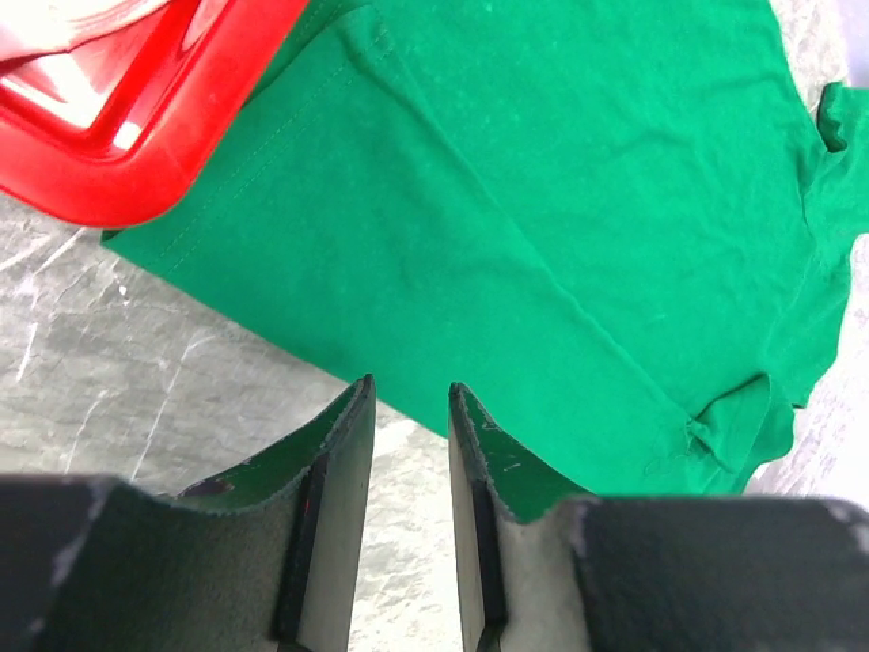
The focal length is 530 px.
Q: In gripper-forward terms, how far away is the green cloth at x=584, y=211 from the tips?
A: Roughly 16.7 cm ahead of the tips.
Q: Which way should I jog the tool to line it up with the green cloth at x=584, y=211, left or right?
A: That's right.
